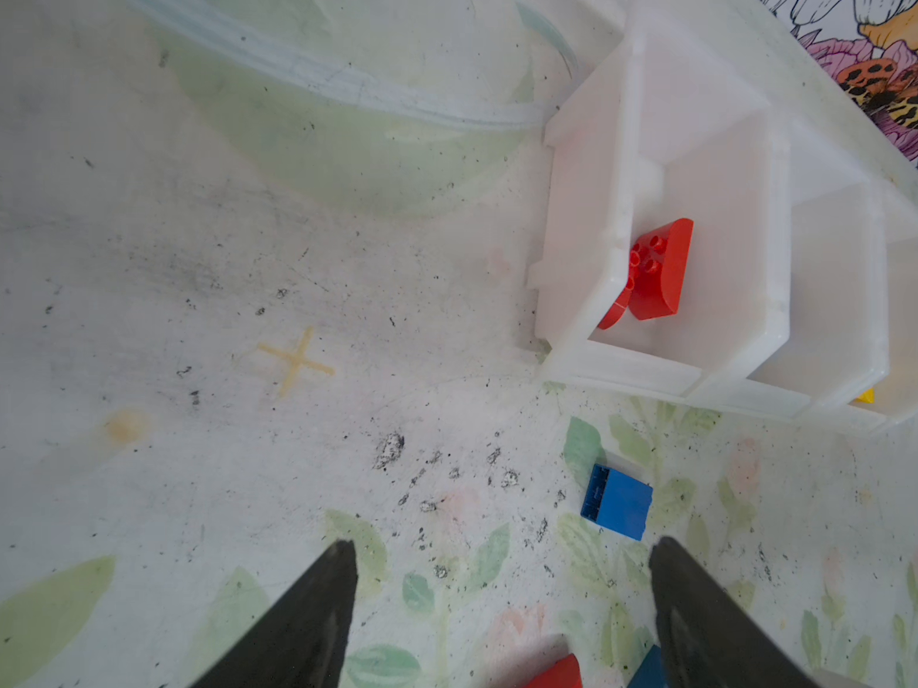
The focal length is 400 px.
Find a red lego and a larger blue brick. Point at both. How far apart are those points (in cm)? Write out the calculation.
Red lego: pixel (659, 271), depth ≈ 24.4 cm
Larger blue brick: pixel (616, 501), depth ≈ 23.3 cm
Gap in the image plane ≈ 13.2 cm
Depth gap = 24.4 − 23.3 = 1.1 cm
Straight-line distance = √(gap in the image plane² + depth gap²) = √(13.2² + 1.1²) = 13.2 cm
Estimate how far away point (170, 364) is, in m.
0.157
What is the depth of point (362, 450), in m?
0.186
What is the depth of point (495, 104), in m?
0.237
